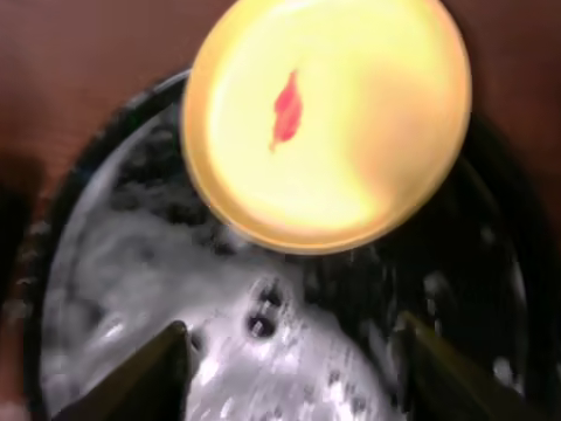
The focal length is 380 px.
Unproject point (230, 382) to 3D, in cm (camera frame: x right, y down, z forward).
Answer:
(-3.1, 10.7, 23.5)

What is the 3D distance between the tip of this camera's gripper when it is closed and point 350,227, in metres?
0.141

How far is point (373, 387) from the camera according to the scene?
21.2cm

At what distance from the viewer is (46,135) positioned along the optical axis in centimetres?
33.6

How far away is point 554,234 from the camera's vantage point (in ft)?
0.690

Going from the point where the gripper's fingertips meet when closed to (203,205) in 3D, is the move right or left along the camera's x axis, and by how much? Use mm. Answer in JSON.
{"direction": "left", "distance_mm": 55}

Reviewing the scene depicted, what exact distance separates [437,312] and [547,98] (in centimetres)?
14.8

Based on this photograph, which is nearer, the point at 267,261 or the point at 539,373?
the point at 539,373

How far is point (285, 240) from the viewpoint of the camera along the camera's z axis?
0.769ft

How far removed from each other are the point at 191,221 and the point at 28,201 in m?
0.159

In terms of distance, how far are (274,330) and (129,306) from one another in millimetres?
108

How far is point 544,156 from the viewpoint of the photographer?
22.2 cm

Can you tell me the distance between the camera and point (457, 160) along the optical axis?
0.728 ft

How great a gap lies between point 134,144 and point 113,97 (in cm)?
6.0

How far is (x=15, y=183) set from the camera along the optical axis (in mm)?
332

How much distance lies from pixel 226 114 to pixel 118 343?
0.178m

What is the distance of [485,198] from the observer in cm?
21.5

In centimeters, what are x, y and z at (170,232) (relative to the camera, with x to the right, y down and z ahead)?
(-7.9, 1.6, 27.3)

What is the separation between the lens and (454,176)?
22.2cm

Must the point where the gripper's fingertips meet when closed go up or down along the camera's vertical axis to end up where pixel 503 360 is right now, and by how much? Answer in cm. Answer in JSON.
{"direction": "down", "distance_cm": 4.5}

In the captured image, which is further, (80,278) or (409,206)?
(80,278)

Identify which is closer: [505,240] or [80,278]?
[505,240]

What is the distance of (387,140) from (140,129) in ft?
0.622

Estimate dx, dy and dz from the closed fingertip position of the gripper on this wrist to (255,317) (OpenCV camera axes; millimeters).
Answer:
(-16, 33, 146)

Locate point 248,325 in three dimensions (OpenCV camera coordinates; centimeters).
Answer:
(-2.0, 7.3, 24.1)
